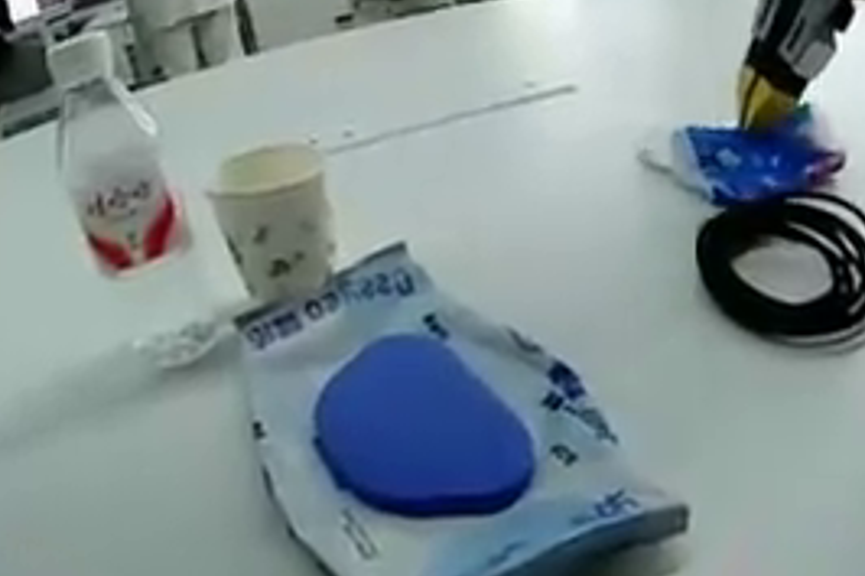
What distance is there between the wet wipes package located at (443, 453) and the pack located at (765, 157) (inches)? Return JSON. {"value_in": 12.5}
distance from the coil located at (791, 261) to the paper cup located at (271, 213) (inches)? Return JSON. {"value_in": 10.9}
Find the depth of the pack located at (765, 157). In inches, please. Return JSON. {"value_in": 16.1}
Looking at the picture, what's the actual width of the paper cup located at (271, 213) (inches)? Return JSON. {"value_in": 2.3}
